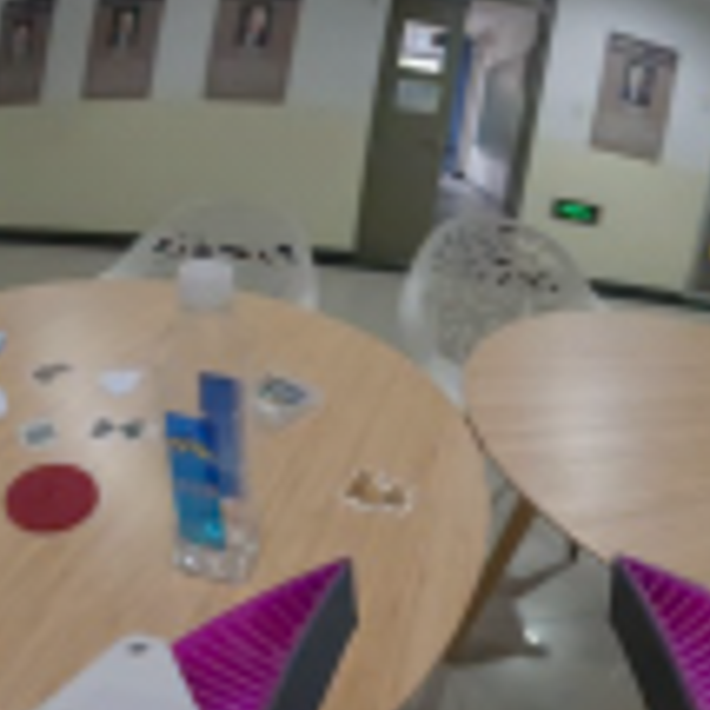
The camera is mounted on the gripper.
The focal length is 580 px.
Of the spot at (401,268) and the spot at (540,102), the shallower in depth is the spot at (540,102).
Of the spot at (355,467) and the spot at (547,16), the shallower in depth is the spot at (355,467).
Measured in 3D, the distance from the spot at (195,3) to the spot at (36,56) is 4.9 feet.
The spot at (36,56) is at a depth of 12.1 feet.
From the lens, the spot at (195,3) is about 11.7 feet away.
As the crow flies, the spot at (547,16) to the spot at (355,467) is 13.3 feet.
